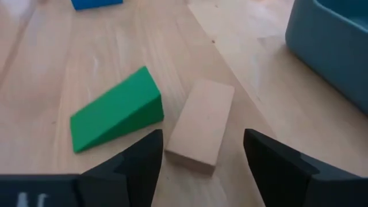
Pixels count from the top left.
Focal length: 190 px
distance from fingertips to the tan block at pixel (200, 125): 0.6 cm.
